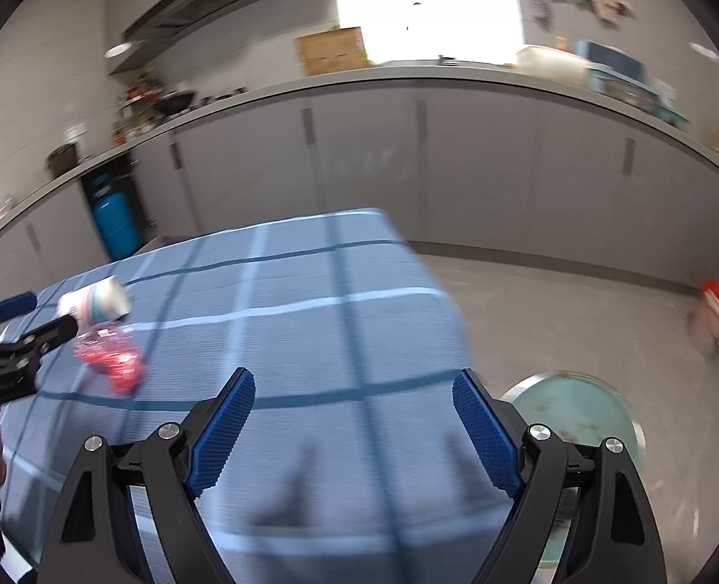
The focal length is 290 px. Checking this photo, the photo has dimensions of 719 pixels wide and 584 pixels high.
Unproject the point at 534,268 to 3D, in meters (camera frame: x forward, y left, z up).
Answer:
(1.107, -0.754, 0.102)

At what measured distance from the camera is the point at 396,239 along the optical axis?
1.250ft

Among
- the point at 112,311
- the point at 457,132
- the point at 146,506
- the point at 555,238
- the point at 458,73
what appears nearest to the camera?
the point at 146,506

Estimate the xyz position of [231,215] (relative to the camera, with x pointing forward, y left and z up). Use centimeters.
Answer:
(139.2, 65.8, 39.7)

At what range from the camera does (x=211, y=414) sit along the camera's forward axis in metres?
0.078

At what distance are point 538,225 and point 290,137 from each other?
1.048 meters

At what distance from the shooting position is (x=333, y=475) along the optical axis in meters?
0.151

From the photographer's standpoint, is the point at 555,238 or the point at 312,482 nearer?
the point at 312,482

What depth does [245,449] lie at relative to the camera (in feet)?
0.545

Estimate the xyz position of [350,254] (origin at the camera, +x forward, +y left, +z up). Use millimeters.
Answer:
(347, 10, 44)

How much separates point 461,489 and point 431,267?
1.100m

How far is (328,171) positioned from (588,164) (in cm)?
102.7

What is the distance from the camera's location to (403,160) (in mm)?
1005

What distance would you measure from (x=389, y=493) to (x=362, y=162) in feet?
3.615

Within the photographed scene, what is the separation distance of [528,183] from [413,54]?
3.056 feet

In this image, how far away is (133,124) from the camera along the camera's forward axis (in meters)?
1.511

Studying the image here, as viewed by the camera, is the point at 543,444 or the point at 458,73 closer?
the point at 543,444

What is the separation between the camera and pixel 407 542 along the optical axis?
4.38 inches

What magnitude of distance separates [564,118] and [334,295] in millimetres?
1038

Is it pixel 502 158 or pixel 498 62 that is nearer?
pixel 502 158

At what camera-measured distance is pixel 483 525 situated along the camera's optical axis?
11.1 centimetres

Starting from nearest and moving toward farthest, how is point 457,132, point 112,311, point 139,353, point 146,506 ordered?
point 146,506, point 139,353, point 112,311, point 457,132

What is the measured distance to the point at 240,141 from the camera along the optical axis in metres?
1.117
